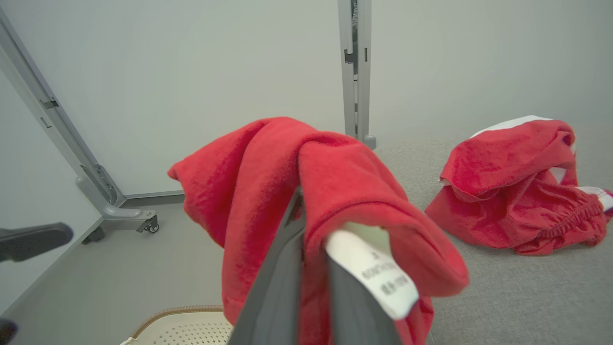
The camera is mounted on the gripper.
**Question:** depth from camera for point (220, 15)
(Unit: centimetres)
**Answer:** ~61.4 cm

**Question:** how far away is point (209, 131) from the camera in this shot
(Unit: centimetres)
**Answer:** ~79.9 cm

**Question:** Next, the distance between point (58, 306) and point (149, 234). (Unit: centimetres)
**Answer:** ~31.4 cm

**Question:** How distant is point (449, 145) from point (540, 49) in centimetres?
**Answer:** ~51.4 cm

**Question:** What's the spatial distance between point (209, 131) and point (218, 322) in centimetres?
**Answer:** ~57.6 cm

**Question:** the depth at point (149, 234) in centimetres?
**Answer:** ~87.3 cm

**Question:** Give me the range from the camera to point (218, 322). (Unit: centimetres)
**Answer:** ~46.1 cm

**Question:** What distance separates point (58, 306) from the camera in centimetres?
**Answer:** ~66.2 cm

